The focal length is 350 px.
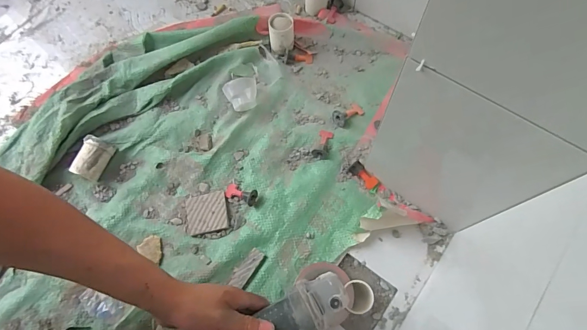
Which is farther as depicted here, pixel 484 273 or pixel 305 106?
pixel 305 106

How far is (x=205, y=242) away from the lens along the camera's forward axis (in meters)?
0.611

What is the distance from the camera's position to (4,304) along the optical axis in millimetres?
596

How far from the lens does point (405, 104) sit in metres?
0.595

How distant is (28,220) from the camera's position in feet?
1.112

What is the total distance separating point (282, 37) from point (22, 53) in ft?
1.982

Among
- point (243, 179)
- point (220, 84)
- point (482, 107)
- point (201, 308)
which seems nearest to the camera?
point (201, 308)

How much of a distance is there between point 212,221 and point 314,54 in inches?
16.09

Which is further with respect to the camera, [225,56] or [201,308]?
[225,56]

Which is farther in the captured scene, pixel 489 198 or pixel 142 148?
pixel 142 148

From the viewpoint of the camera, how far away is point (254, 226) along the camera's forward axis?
61.1cm

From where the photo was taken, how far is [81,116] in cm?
67.5

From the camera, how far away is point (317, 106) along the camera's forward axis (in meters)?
0.704

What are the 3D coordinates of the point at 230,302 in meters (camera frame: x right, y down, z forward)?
(-0.083, 0.182, 0.461)

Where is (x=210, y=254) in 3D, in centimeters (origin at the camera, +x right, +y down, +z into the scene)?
(-14.2, 15.4, 59.8)

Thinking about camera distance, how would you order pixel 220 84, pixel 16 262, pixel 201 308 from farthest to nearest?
pixel 220 84 → pixel 201 308 → pixel 16 262

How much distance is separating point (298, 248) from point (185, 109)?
36.1cm

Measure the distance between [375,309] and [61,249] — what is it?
448 mm

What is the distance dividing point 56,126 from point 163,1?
39.1 cm

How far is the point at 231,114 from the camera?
0.701 meters

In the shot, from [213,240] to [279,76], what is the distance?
0.355 metres

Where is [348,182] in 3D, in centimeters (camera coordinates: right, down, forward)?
(10.0, 3.1, 63.9)

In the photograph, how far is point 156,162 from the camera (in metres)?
0.665
